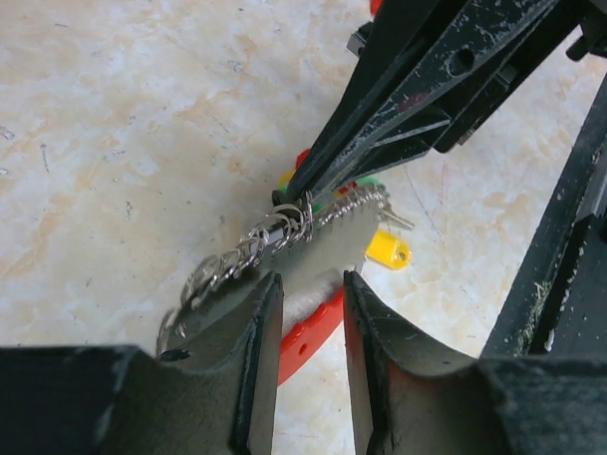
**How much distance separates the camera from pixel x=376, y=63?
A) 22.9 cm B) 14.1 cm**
B

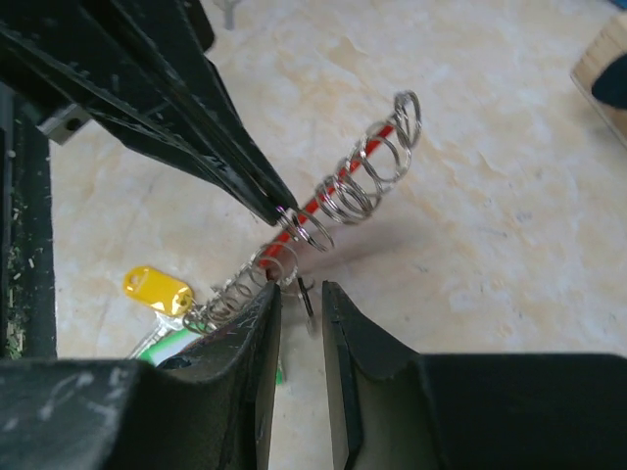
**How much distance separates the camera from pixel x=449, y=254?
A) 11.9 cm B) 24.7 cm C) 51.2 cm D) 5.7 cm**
B

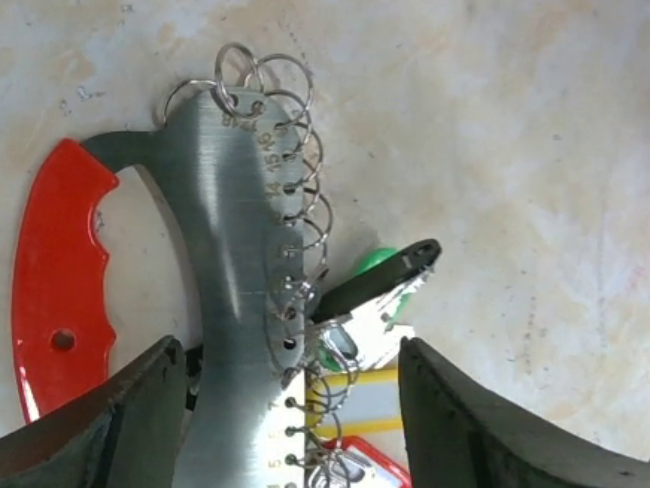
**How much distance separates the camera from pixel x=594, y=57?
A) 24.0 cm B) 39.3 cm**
A

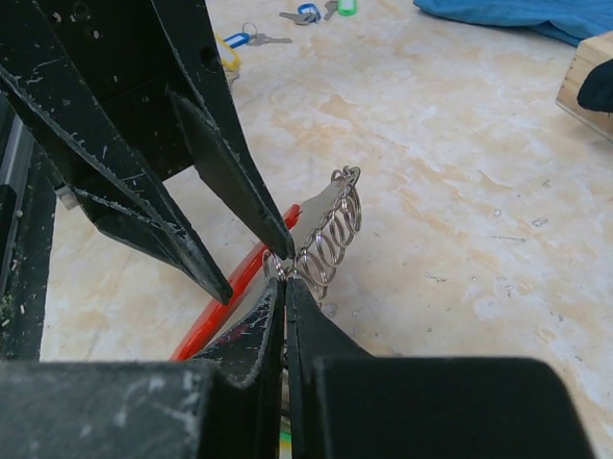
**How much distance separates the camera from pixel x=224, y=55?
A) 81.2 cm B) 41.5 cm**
B

